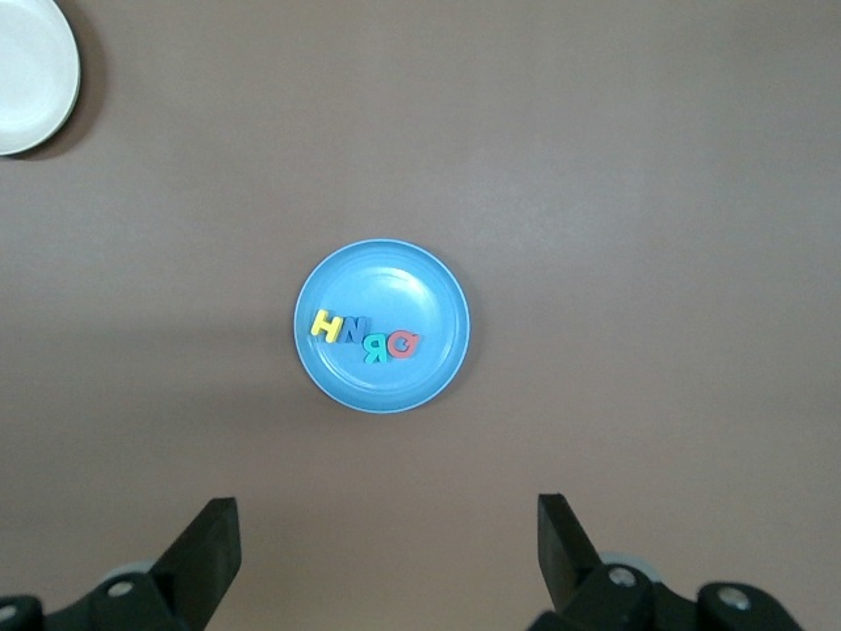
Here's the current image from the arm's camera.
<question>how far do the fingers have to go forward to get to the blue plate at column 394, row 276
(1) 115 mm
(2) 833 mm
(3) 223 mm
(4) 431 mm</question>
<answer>4</answer>
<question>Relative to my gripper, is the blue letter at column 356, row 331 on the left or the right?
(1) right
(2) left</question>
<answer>2</answer>
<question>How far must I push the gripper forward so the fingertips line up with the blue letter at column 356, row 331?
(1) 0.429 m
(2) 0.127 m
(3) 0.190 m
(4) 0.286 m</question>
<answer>1</answer>
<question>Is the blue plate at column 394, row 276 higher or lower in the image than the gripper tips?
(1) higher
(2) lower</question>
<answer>1</answer>
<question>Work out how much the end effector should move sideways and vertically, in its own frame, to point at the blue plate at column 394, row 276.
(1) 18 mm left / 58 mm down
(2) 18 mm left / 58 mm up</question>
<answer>2</answer>
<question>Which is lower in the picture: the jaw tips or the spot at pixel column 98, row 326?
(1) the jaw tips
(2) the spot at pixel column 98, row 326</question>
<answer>1</answer>
